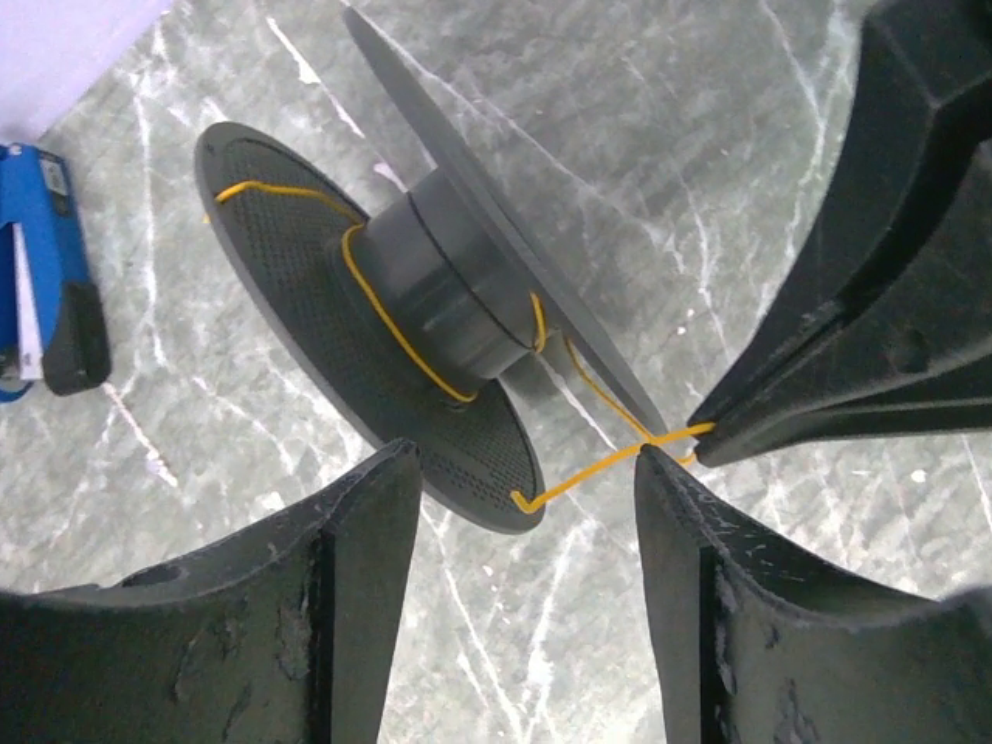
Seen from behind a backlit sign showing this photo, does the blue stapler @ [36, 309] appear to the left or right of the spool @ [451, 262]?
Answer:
Right
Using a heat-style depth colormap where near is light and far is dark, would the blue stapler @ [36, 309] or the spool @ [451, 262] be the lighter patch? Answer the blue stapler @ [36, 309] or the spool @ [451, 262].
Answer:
The spool
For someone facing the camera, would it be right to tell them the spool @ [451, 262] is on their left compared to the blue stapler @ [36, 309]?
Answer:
Yes
